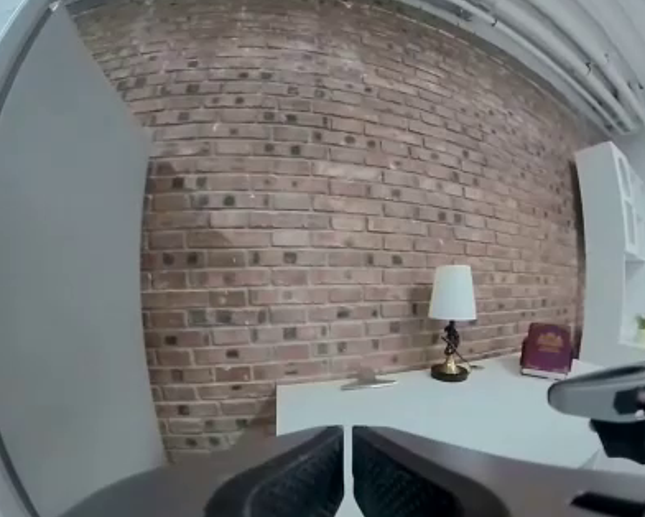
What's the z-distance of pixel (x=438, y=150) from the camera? Pixel (x=438, y=150) sits about 91.0 centimeters away.
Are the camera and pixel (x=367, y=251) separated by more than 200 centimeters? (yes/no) no
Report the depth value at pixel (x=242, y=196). Its depth is about 75.0 centimeters.
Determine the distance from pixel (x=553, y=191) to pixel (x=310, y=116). Straight line: 134.8 centimeters.
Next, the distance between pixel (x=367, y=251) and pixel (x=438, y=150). I'd say 52.3 centimeters.
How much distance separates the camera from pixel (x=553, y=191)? It's about 107.2 centimeters away.
